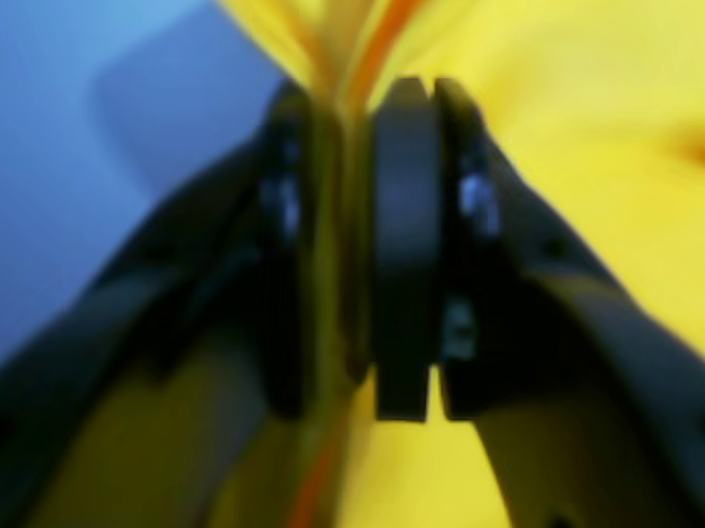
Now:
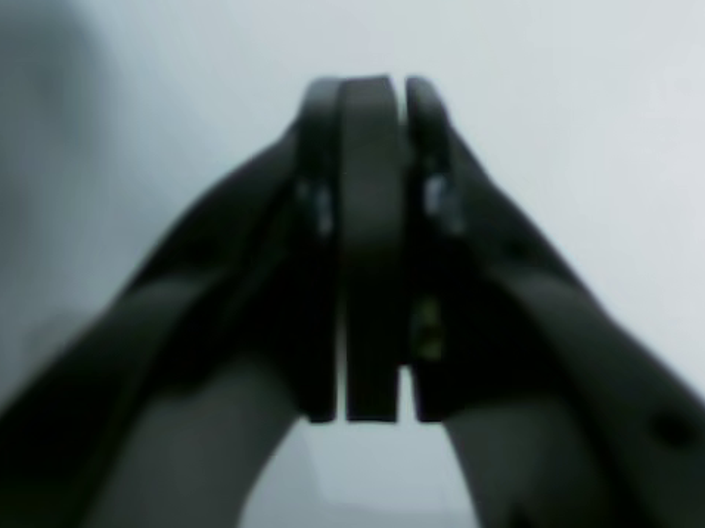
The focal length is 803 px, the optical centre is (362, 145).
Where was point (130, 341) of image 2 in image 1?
on the gripper
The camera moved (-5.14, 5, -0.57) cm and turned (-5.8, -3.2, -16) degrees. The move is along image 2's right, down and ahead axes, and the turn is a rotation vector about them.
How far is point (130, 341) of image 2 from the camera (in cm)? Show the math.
In image 1: it moves with the camera, so can't triangulate
Depth by eye ≈ 7.1 cm
